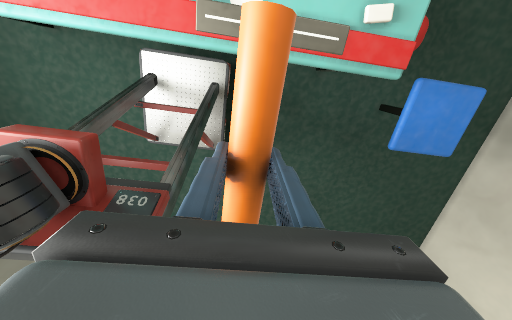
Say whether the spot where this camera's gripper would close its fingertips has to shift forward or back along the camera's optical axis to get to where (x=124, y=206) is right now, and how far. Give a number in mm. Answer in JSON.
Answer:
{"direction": "forward", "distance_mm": 250}

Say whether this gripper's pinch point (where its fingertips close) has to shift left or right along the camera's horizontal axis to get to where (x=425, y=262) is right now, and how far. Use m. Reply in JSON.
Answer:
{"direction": "right", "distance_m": 0.069}

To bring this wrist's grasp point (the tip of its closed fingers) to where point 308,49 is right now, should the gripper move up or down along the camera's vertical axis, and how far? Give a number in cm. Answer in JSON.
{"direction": "up", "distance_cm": 36.9}

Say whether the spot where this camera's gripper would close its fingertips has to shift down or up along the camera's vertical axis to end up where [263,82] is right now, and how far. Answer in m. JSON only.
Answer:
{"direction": "up", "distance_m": 0.051}

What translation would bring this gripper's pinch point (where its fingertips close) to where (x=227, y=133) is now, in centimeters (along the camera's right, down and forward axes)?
(-21.8, -20.6, 139.1)

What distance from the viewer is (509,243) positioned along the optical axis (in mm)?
1495

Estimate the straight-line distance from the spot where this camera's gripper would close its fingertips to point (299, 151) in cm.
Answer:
152.5

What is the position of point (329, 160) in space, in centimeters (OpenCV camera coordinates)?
(63.1, 0.4, 173.0)

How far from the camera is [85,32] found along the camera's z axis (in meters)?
1.297

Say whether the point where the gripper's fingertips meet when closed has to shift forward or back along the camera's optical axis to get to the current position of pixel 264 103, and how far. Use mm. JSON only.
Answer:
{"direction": "back", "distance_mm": 58}

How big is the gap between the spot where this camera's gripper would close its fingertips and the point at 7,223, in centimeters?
38.0

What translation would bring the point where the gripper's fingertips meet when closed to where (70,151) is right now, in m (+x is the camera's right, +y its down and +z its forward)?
(-0.356, -0.012, 0.188)

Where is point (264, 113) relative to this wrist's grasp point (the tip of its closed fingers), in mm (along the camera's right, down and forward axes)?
(15, -31, -55)

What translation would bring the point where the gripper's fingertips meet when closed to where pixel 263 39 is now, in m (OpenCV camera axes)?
(0.014, -0.075, -0.074)

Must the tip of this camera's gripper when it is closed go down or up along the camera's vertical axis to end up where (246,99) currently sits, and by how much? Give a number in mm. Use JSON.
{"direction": "up", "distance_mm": 40}

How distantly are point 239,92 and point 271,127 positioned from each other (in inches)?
1.45

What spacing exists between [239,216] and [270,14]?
6.30 inches

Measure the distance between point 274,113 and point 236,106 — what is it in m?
0.030

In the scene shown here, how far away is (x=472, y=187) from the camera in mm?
1767

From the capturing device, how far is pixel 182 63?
1220 mm
